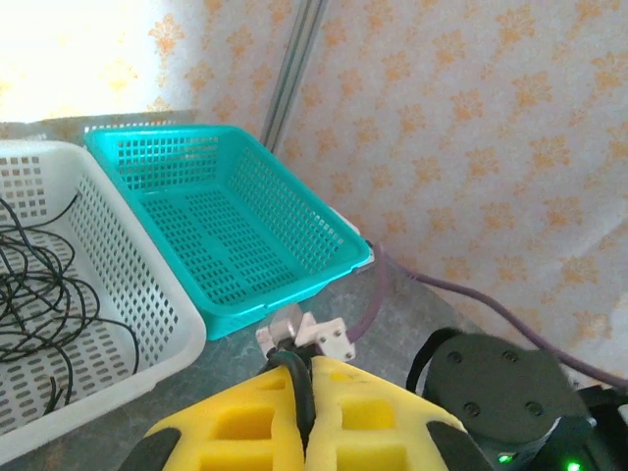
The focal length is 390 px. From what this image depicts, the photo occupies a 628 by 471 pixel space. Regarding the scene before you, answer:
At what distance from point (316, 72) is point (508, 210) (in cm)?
44.3

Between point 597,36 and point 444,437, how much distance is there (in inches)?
25.00

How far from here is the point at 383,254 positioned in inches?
28.50

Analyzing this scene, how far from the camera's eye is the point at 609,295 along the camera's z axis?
57.3 centimetres

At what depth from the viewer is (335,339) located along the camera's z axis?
21.1 cm

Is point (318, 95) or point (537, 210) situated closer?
point (537, 210)

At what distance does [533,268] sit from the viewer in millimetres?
628

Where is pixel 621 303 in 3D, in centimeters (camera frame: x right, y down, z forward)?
(46.4, 10.0, 56.8)

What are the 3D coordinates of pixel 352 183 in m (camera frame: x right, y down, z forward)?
(0.089, -0.110, 0.793)

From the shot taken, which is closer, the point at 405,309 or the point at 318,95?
the point at 405,309

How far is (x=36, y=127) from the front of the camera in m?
0.504

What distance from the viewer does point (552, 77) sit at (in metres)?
0.538

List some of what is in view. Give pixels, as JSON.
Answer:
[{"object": "thin black cable", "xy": [300, 392]}]

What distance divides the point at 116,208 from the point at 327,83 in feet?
1.629

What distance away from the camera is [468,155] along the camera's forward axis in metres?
0.639

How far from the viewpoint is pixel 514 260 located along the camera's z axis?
0.643 metres

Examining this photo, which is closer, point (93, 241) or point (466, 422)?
point (466, 422)

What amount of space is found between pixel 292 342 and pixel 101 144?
455 mm
